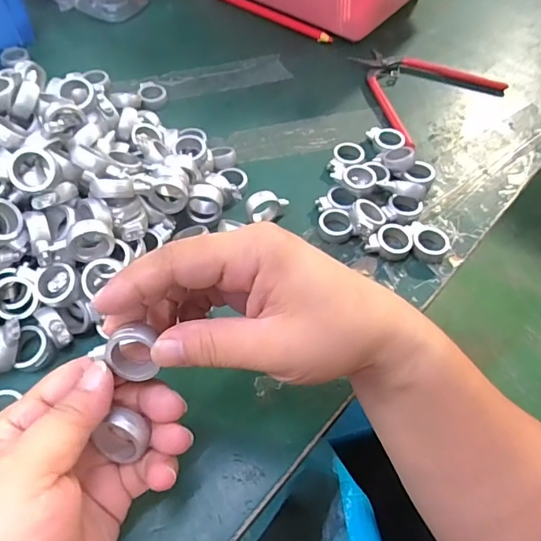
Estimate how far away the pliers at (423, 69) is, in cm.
45.2
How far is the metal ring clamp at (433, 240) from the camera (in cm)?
33.7
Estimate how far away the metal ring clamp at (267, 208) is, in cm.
34.4
